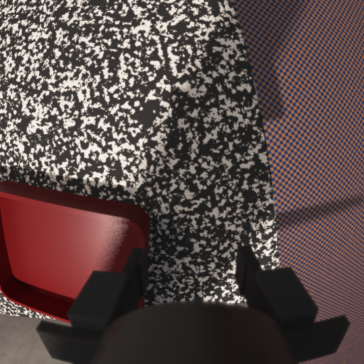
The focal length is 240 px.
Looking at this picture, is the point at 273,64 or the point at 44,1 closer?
the point at 44,1

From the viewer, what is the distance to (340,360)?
1.29 meters

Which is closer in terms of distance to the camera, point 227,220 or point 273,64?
point 227,220

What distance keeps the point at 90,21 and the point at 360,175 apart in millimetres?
1186

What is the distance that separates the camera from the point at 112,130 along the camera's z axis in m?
0.20

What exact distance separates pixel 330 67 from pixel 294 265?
93.3 centimetres

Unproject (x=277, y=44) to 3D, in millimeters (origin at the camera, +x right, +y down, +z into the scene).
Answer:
(375, -547, 789)

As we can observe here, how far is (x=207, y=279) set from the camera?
241mm

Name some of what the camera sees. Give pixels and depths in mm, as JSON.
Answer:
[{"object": "tray", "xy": [55, 242], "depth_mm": 233}]

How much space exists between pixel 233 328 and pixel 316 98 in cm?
102.9

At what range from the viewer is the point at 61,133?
206 mm

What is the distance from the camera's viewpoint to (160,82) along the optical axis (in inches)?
7.59

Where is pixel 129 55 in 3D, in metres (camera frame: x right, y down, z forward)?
(-0.047, -0.111, 0.187)

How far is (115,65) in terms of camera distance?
18.9 centimetres

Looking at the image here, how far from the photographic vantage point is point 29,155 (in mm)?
213

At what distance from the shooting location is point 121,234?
0.23 m

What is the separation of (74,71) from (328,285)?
56.32 inches
